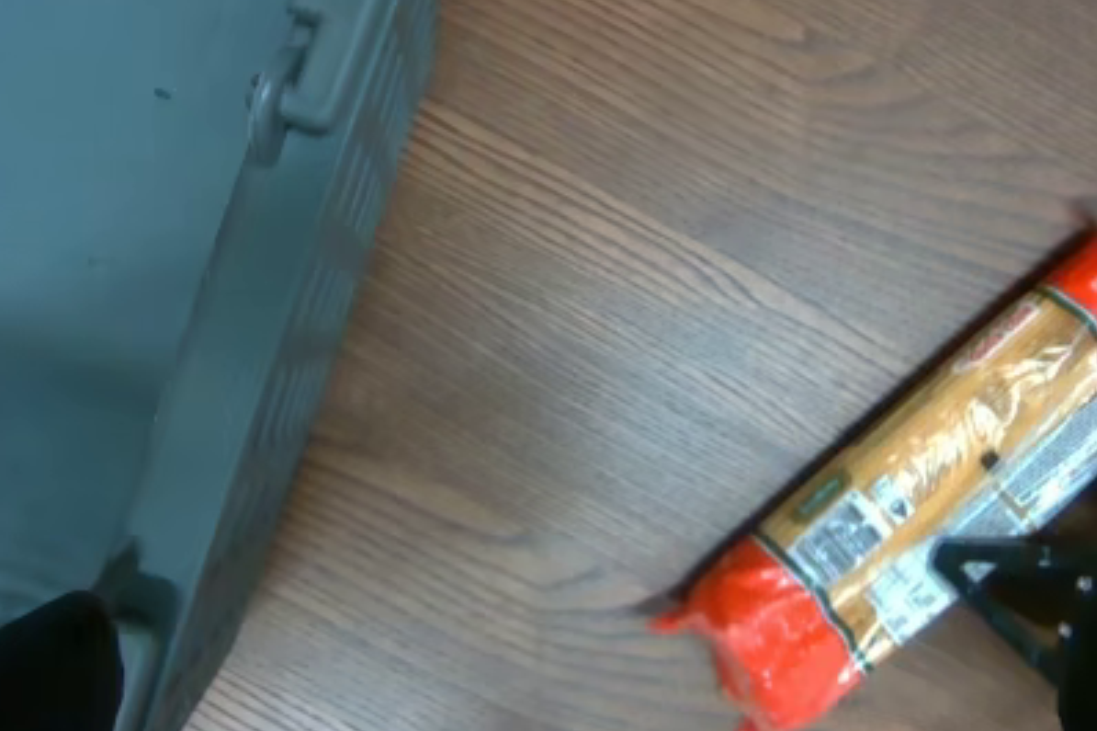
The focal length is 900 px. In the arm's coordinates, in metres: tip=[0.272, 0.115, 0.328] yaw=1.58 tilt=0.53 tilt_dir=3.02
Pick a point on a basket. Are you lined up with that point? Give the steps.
Basket: pixel (62, 39)
Going straight down, the gripper lands at: (520, 444)
Offset right in the picture ≈ -0.216 m
Offset up in the picture ≈ 0.184 m
Picture right, in the arm's axes = (cos(yaw), sin(yaw)) = (cos(1.58), sin(1.58)) = (-0.009, 1.000)
Picture up, in the arm's axes = (-sin(yaw), cos(yaw)) = (-1.000, -0.009)
Move = offset right * picture right + offset up * picture up = -0.216 * (-0.009, 1.000) + 0.184 * (-1.000, -0.009) = (-0.182, -0.218) m
New position = tip + move = (0.272, 0.115) + (-0.182, -0.218) = (0.090, -0.103) m
Length of the move = sqrt((-0.182)^2 + (-0.218)^2) = 0.284 m
Lined up (within 0.02 m)? 0.284 >= 0.02, so no
